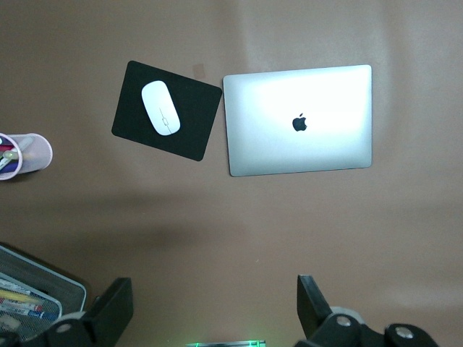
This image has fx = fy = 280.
Suppose a bug flipped the camera feed horizontally. Would the silver-grey laptop then show up to the right or left of the cup? -> left
If a strip of tape covers one side edge of the picture far enough to hide the silver-grey laptop but not the cup, which edge is it on: right or left? -> right
